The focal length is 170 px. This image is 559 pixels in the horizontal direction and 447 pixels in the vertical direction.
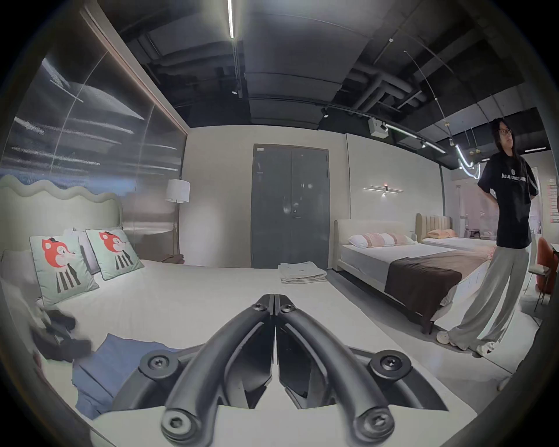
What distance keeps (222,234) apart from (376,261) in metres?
2.431

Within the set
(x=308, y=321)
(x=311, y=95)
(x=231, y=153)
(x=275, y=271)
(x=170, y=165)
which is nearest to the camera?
(x=308, y=321)

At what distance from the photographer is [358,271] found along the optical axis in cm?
209.6

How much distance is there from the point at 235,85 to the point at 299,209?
224.7 cm

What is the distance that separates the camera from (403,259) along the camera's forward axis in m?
1.442

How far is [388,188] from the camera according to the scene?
10.148 ft

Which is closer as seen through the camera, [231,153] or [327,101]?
[327,101]

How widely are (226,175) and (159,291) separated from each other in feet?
8.101

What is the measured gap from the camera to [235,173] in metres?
2.820

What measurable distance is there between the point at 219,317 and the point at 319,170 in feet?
9.677

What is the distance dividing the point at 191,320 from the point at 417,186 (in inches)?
191.57

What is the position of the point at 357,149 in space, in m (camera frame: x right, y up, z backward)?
(1.640, 1.574, -3.020)

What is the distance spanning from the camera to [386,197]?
3094 millimetres

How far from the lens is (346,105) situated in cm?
284.1

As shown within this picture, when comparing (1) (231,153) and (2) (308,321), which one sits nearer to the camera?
(2) (308,321)

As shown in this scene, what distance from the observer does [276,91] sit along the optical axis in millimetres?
1924

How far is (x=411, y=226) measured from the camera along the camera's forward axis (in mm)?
3172

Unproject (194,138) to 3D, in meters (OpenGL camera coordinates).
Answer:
(-1.694, 1.699, -2.720)

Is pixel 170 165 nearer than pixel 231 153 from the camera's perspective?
Yes

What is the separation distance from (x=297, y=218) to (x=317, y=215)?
38.9 centimetres

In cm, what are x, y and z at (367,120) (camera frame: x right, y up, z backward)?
(210.8, 249.3, -307.9)

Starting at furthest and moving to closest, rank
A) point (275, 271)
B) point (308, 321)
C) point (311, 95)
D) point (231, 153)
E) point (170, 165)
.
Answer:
point (231, 153)
point (170, 165)
point (311, 95)
point (275, 271)
point (308, 321)

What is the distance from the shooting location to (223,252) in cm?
281.8
